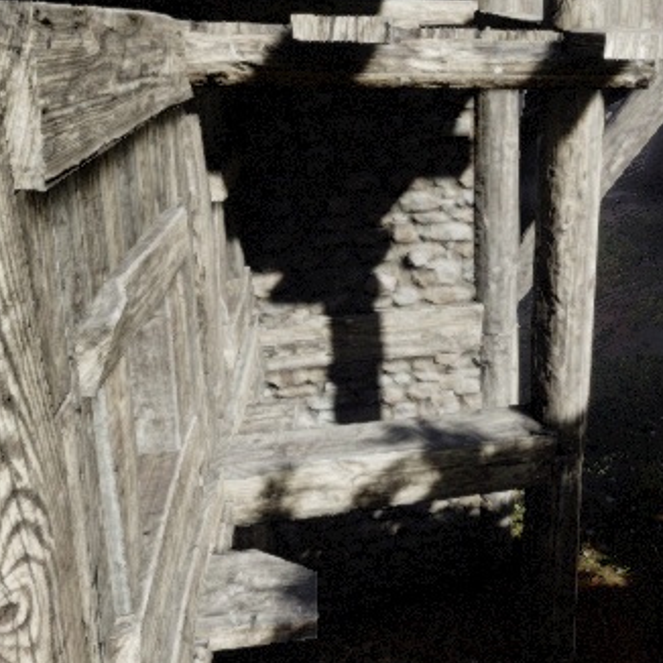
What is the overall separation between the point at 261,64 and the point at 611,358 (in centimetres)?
882

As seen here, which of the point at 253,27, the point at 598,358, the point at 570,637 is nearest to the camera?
the point at 253,27

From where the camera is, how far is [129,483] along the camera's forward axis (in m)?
2.56

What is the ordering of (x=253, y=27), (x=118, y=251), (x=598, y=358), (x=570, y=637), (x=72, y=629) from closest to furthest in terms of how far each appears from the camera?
1. (x=72, y=629)
2. (x=118, y=251)
3. (x=253, y=27)
4. (x=570, y=637)
5. (x=598, y=358)

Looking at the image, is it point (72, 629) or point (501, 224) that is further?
point (501, 224)

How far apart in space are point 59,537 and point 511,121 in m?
5.16

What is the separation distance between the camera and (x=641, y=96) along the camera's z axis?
19.2ft

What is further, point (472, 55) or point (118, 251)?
point (472, 55)

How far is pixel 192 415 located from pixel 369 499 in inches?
58.4

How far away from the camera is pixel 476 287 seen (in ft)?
21.3

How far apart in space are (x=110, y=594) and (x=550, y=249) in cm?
299

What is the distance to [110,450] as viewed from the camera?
2.37 metres

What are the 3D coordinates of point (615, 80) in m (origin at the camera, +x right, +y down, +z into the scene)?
(1.70, -1.51, 3.53)

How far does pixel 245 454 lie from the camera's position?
4636mm

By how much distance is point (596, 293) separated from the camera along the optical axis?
485 inches

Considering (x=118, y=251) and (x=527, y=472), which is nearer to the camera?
(x=118, y=251)

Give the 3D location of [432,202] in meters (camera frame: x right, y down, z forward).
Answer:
(0.98, -1.26, 6.12)

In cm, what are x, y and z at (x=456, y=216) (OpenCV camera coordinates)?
(123, -113, 620)

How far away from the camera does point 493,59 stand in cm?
345

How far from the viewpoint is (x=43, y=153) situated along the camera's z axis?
5.29ft

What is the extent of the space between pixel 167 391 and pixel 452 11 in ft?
13.4

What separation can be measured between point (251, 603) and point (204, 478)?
2.30 ft

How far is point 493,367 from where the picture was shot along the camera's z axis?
6.80m
